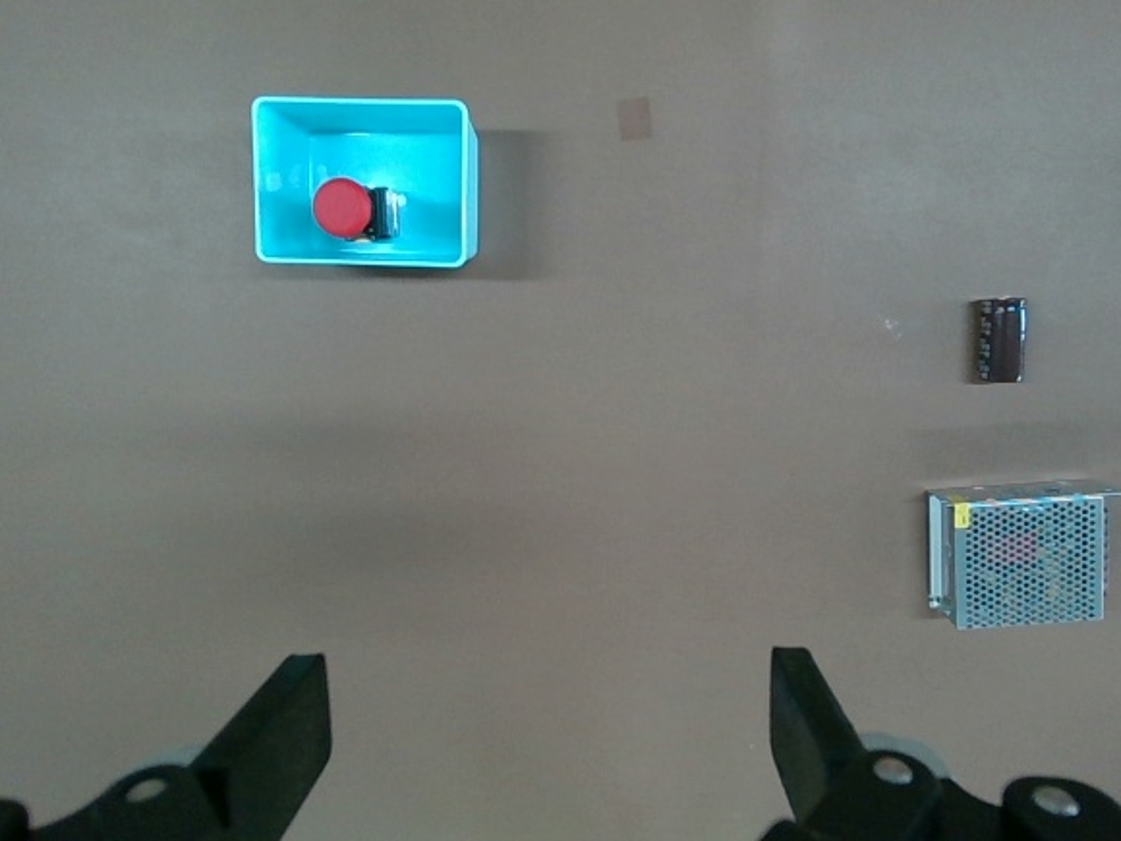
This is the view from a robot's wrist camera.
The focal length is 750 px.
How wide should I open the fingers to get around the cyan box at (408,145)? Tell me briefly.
6.0 inches

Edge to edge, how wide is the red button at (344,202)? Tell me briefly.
Looks like 1.5 inches.

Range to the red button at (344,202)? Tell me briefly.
Maybe 19.3 inches.

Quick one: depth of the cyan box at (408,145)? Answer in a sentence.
Its depth is about 22.0 inches.

